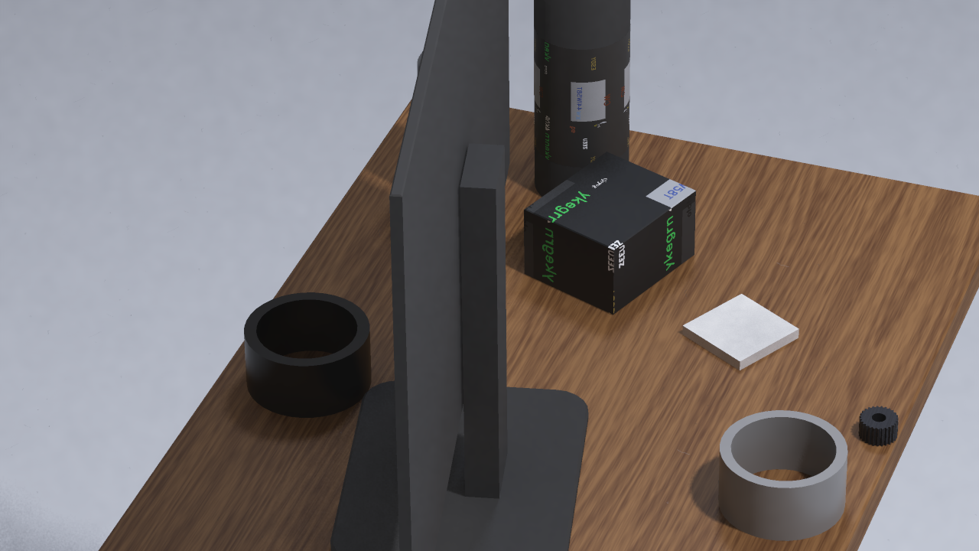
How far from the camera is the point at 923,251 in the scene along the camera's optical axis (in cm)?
331.9

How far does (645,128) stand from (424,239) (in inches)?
94.49

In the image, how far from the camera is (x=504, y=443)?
10.057 ft

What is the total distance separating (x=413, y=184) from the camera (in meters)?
2.63

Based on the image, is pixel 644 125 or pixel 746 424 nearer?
pixel 746 424

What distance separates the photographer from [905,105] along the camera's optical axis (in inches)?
202.10

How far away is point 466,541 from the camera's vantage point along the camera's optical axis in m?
3.01

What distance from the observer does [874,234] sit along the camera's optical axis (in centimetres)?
333.8

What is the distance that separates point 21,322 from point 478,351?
6.167 feet

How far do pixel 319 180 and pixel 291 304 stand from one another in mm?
1829

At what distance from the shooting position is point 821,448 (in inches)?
120.60

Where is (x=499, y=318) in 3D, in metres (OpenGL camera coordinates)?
(0.007, -0.031, -2.976)

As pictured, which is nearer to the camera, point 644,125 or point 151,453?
point 151,453

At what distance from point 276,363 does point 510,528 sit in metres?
0.23

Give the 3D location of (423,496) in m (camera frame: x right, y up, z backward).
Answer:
(-0.044, -0.146, -2.788)

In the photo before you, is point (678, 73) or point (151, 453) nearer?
point (151, 453)

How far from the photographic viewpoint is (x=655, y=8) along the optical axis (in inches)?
209.68
